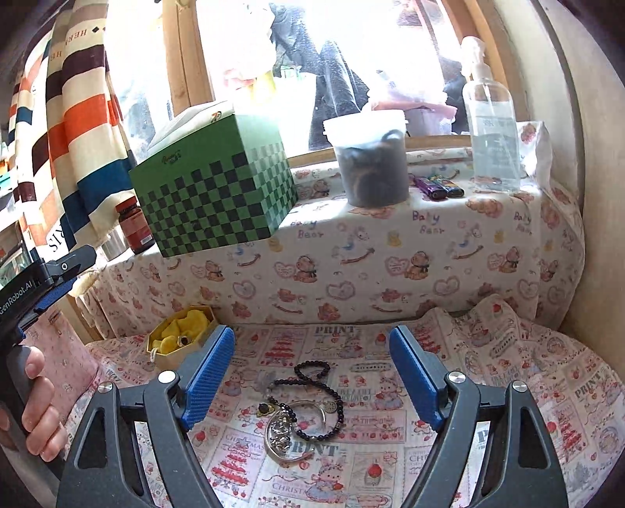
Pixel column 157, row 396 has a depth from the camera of 56 millimeters.
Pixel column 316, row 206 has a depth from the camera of 298 millimeters.
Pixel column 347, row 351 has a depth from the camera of 269 millimeters.
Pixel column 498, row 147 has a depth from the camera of 207 millimeters.
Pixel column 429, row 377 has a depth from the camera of 70 millimeters.
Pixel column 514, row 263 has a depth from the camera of 223 millimeters.
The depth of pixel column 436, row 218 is 224 millimeters.
